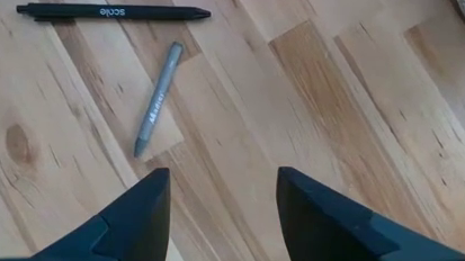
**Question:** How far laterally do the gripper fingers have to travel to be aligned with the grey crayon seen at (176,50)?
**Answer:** 2.4 cm left

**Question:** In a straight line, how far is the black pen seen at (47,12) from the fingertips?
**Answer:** around 22.5 cm

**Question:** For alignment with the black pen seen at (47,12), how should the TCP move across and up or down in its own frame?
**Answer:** 12.1 cm left and 3.5 cm up

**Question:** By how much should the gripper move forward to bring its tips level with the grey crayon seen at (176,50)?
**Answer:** around 17.5 cm

